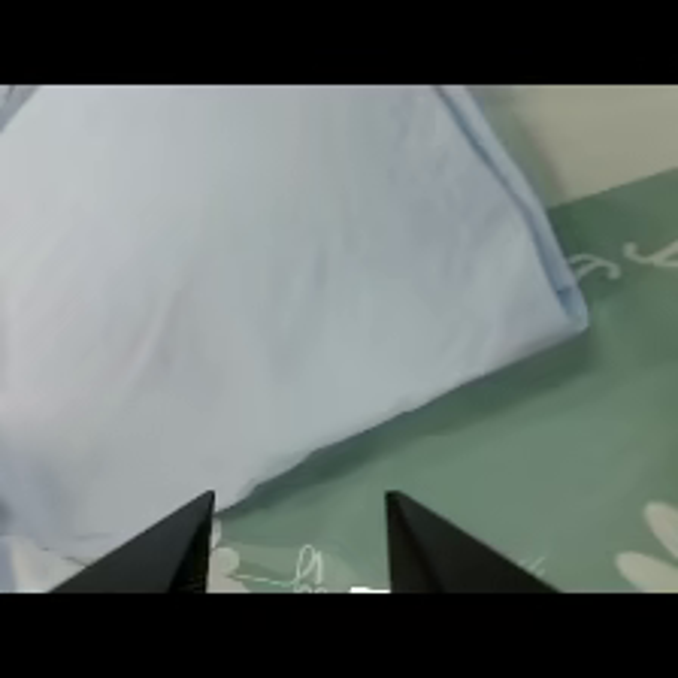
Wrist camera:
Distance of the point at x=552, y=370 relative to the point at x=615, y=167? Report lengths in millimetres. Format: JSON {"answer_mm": 61}
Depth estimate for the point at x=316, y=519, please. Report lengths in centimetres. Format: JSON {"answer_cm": 31.2}
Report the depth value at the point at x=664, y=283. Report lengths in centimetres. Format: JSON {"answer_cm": 18.2}
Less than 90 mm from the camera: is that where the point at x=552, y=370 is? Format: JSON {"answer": false}
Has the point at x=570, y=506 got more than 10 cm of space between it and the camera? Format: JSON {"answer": true}
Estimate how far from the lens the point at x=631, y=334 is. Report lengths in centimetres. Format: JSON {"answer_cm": 19.2}
